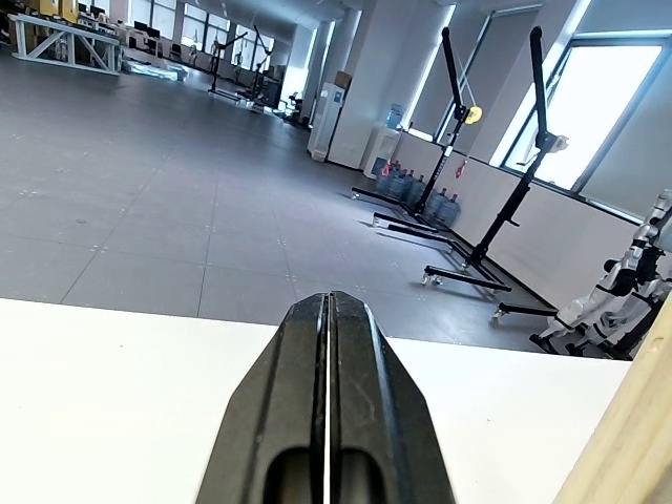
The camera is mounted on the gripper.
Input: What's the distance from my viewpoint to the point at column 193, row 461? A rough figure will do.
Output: around 235 mm
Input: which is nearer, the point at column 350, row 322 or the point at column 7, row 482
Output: the point at column 350, row 322
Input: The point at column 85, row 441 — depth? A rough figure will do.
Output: around 222 mm
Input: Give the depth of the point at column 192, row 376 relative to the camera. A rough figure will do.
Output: around 295 mm
